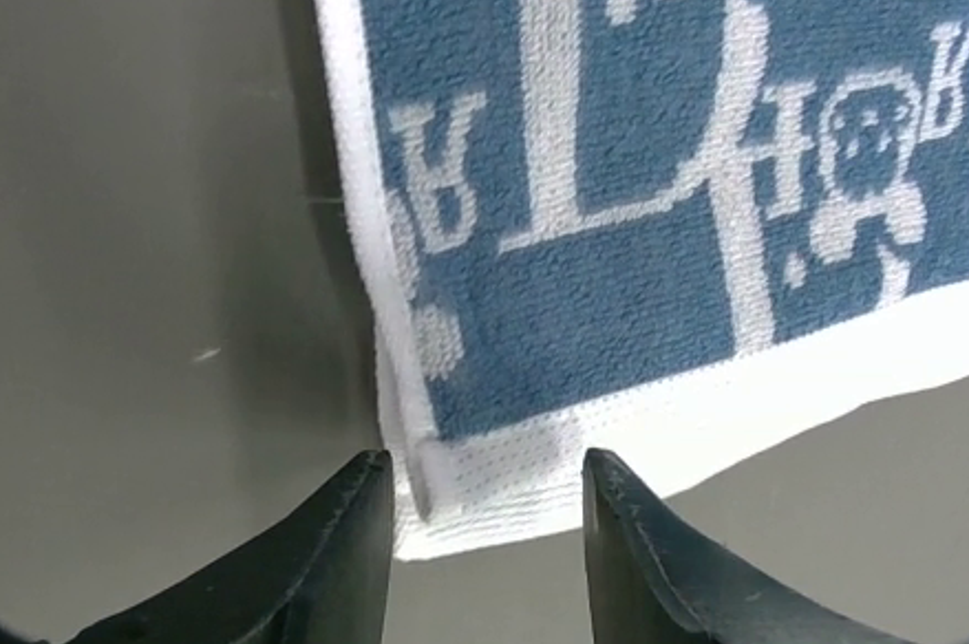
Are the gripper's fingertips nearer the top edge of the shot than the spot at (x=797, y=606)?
yes
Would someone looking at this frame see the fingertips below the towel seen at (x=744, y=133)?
yes
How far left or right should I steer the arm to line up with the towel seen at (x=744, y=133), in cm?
4.9 cm to the right
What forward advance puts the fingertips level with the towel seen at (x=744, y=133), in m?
0.056 m
